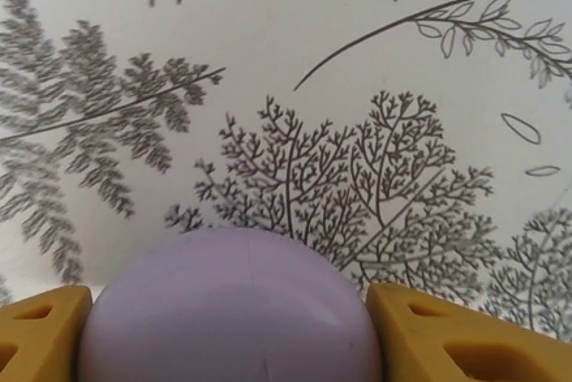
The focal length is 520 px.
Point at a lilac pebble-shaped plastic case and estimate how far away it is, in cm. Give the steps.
Position in the image: (232, 334)
Endpoints: (84, 333), (374, 333)
Size in pixels = 374 - 84 = 290 px
Physical size ≈ 4.4 cm
Distance = focal length · physical size / size in pixels = 520 · 4.4 / 290 = 7.9 cm
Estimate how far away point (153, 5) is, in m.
0.088
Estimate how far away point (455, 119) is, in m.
0.092
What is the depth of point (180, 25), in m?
0.089
